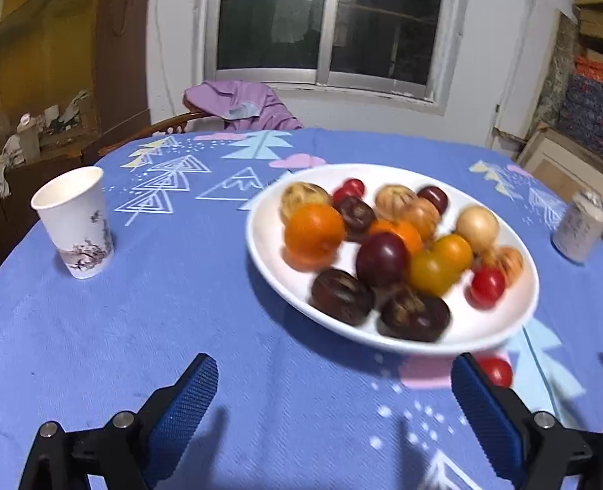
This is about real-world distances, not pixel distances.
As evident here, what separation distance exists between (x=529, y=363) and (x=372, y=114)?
1.309m

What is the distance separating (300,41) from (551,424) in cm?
152.4

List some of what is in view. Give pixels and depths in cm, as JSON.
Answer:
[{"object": "blue patterned tablecloth", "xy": [166, 305], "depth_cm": 21.0}, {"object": "paper cup", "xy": [75, 224], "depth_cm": 19.7}, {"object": "white plate", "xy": [265, 256], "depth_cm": 21.2}]

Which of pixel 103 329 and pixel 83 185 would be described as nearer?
pixel 103 329

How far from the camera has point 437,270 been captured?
0.192 m

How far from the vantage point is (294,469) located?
124mm

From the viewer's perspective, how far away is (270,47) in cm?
121.4

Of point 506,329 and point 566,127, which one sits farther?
point 566,127

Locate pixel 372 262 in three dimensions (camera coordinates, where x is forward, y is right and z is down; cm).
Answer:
(18.4, 4.4, 1.1)

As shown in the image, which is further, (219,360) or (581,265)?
(581,265)

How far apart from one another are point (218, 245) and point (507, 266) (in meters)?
0.251

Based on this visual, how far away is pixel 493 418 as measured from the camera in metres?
0.063

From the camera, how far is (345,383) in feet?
0.546

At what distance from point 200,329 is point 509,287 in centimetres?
24.7

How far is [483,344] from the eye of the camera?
0.145 m

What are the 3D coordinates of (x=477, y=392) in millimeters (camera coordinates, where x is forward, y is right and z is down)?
(76, 56, 47)

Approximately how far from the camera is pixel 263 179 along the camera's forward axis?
1.249 ft

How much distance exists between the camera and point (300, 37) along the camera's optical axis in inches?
46.46
